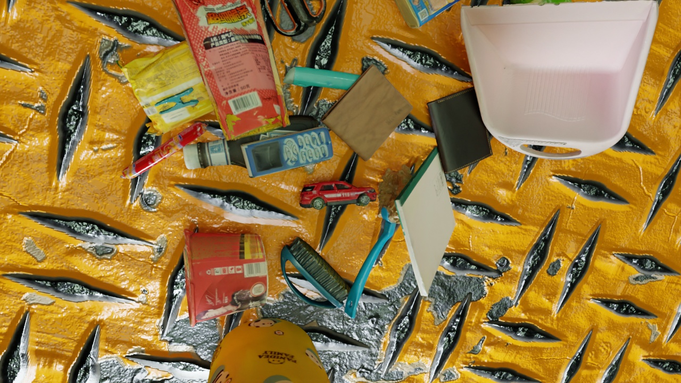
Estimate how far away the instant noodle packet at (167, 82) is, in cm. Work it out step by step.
Opposite edges: (141, 57), (174, 128)
True span ≈ 10.7 cm
Span in pixels = √((174 - 141)² + (128 - 57)²) = 78 px
Focal length ≈ 490 px
Depth = focal length · true span / span in pixels = 490 · 10.7 / 78 = 67.2 cm
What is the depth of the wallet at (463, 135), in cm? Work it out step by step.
Opposite edges: (448, 95), (470, 165)
True span ≈ 11.8 cm
Span in pixels = √((470 - 448)² + (165 - 95)²) = 73 px
Depth = focal length · true span / span in pixels = 490 · 11.8 / 73 = 79.2 cm
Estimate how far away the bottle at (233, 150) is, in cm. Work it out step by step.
Opposite edges: (184, 163), (319, 125)
True span ≈ 20.5 cm
Span in pixels = √((319 - 184)² + (163 - 125)²) = 140 px
Depth = focal length · true span / span in pixels = 490 · 20.5 / 140 = 71.8 cm
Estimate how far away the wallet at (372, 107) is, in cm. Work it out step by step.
Opposite edges: (393, 85), (342, 140)
True span ≈ 11.4 cm
Span in pixels = √((393 - 342)² + (140 - 85)²) = 75 px
Depth = focal length · true span / span in pixels = 490 · 11.4 / 75 = 74.5 cm
